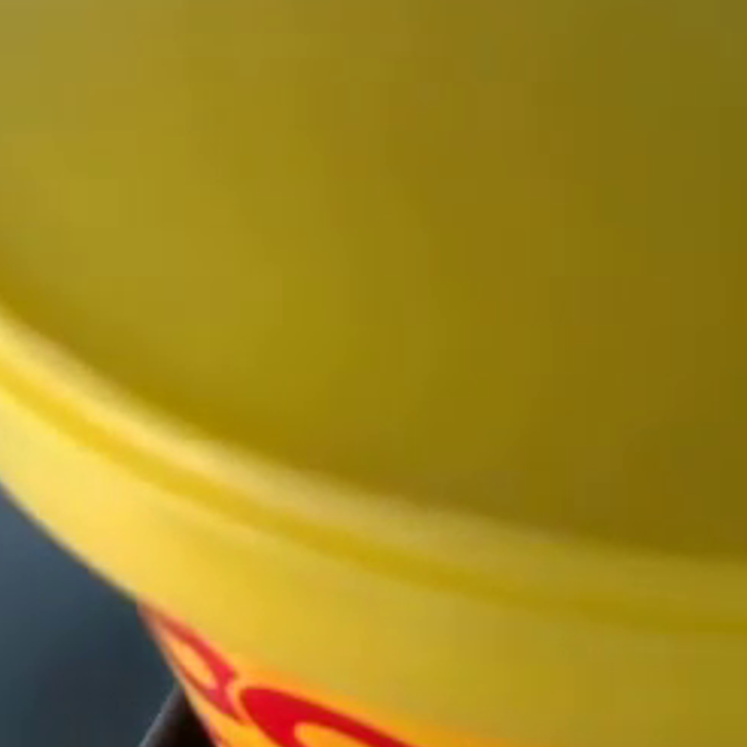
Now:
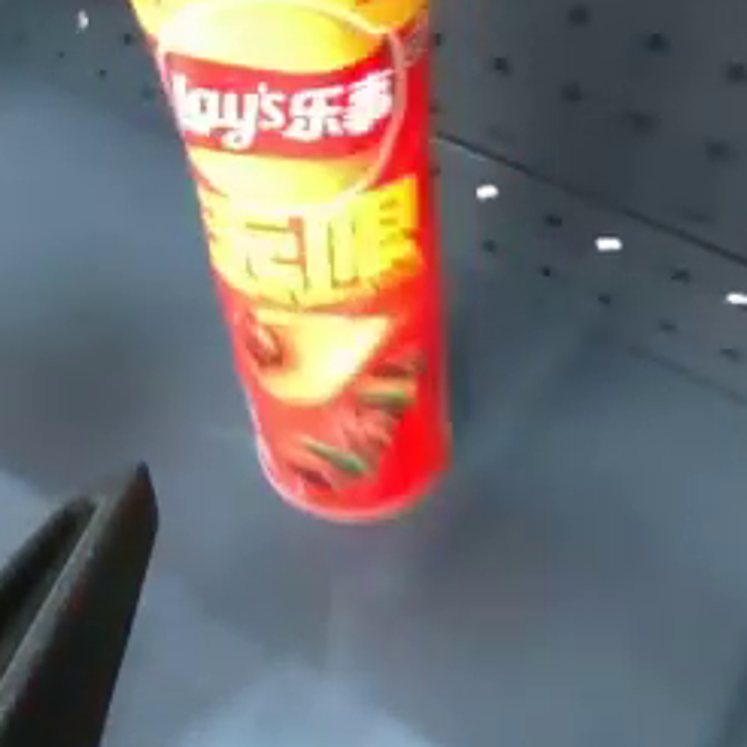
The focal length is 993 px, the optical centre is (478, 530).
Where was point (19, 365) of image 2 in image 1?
[29, 650]
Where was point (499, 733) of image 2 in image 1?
out of view
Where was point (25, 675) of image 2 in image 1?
on the gripper
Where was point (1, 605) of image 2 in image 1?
on the gripper
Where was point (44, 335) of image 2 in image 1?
[70, 606]
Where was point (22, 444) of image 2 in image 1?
out of view
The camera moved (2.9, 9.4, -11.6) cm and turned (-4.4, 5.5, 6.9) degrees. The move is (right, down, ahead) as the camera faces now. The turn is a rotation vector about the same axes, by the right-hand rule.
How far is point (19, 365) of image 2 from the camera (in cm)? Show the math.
Same point in image 1: (29, 650)
Lens distortion: small
With the camera's turn undone = (29, 650) rotated by (4.4, -5.5, -6.9) degrees = (-72, 638)
Shift in y = 638 - 365 = 273 px
Pixels from centre = 638 - 530 = 108 px
Depth = (focal length * move down - pixels from centre * move ahead) / shift = (993 * 9.4 - 108 * (-11.6)) / 273 = (9334.2 - (-1252.8)) / 273 = 10587 / 273 = 38.8 cm
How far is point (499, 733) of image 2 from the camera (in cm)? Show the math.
Same point in image 1: out of view, so can't triangulate
Estimated depth ~ 29.9 cm
